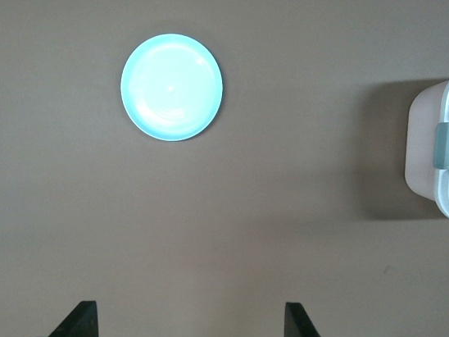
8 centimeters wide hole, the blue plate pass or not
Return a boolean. False
